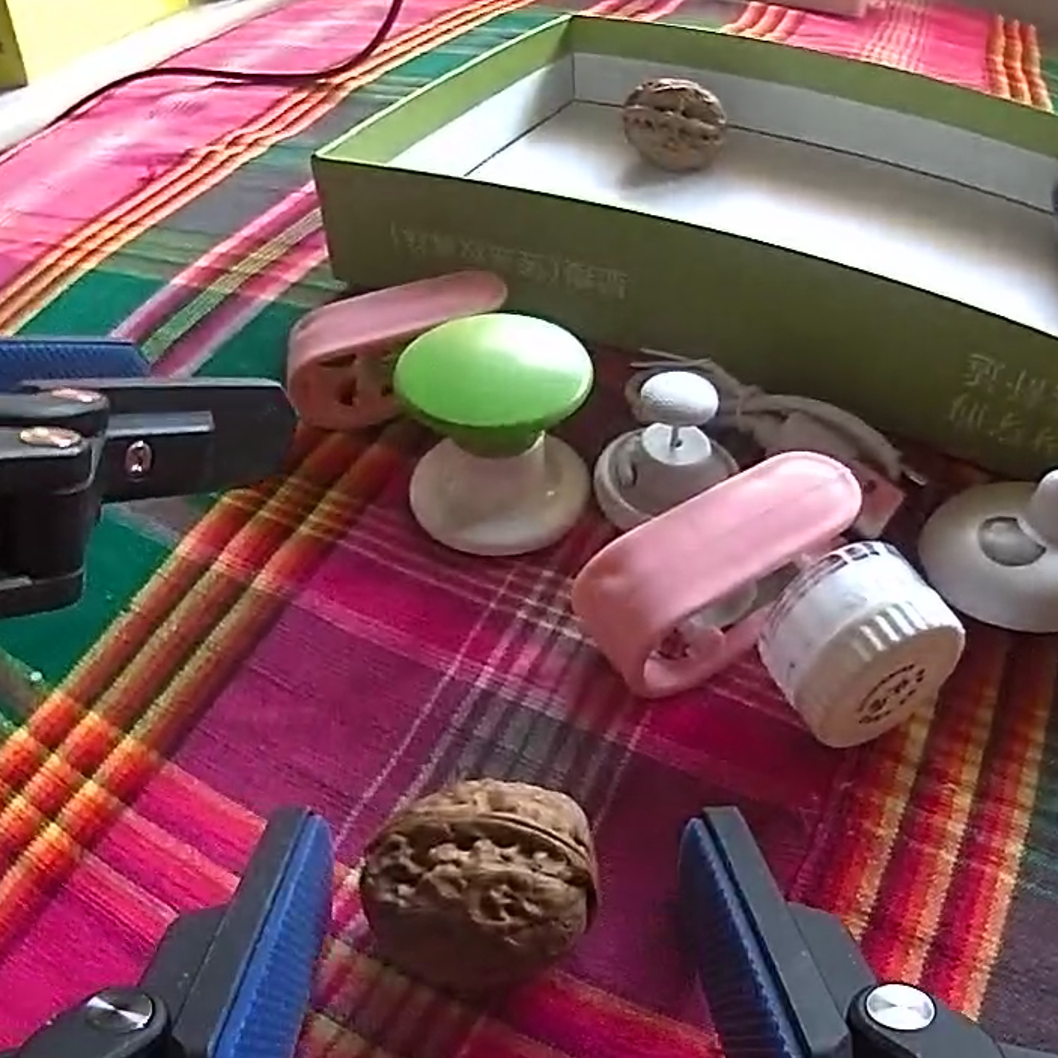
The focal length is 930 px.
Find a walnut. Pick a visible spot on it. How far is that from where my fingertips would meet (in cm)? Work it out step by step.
Where the fingertips would meet: at (505, 854), depth ≈ 12.9 cm
Walnut: at (483, 876), depth ≈ 10.3 cm
Ahead = object depth − fingertip depth = 10.3 − 12.9 = -2.6 cm
Right of the fingertips ≈ -0.3 cm
Down from the fingertips ≈ -0.5 cm
Distance = √(ahead² + right² + down²) = √((-2.6)² + (-0.3)² + (-0.5)²) = 2.7 cm
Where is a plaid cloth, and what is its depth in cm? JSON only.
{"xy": [23, 795], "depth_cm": 13.9}
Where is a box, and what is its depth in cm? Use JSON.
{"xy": [32, 0], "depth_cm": 39.6}
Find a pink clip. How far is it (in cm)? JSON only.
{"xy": [650, 590], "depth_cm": 13.2}
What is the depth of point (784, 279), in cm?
16.4
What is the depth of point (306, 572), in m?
0.166
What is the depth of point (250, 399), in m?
0.147
